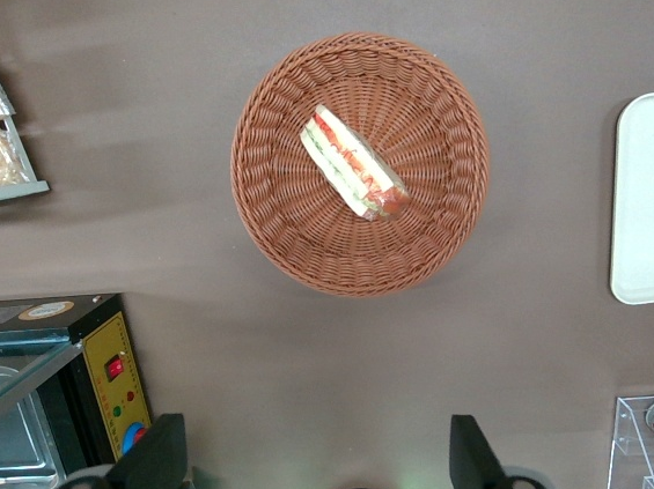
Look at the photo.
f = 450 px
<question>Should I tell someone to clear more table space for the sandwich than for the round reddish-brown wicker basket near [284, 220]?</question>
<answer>No.</answer>
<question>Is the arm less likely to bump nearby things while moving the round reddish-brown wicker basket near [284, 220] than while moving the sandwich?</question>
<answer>No.</answer>
